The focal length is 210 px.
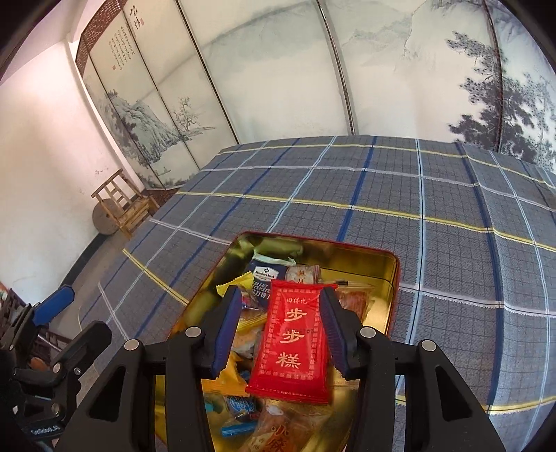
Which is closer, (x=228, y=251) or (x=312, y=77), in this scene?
(x=228, y=251)

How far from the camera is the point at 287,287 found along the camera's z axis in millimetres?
189

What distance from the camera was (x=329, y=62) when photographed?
460 millimetres

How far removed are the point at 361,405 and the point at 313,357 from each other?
0.104 meters

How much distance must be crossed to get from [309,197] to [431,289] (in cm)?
23.1

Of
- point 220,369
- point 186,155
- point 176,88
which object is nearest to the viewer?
point 220,369

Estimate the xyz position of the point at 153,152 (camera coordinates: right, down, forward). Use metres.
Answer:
(-0.912, -0.607, 1.289)

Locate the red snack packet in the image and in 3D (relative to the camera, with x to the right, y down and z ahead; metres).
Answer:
(294, 342), at (0.012, 0.082, 0.151)

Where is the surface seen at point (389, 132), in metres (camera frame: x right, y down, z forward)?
(0.343, -0.319, 0.544)

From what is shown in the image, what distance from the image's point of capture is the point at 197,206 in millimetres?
443

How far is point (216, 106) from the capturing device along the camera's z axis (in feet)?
2.517

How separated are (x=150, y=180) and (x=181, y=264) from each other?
5.612 feet

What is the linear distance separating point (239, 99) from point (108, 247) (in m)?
2.420

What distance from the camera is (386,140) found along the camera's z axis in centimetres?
41.4

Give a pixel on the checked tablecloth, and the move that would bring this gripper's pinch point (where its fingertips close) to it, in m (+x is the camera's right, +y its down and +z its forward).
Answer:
(382,194), offset (0.157, -0.099, 0.165)

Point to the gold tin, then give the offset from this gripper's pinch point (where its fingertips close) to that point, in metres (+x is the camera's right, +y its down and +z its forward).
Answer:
(390, 267), offset (0.101, -0.007, 0.045)

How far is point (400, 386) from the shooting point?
125 millimetres

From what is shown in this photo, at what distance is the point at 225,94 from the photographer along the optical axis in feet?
2.289

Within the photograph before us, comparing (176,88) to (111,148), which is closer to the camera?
(176,88)

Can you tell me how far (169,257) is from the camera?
344 mm
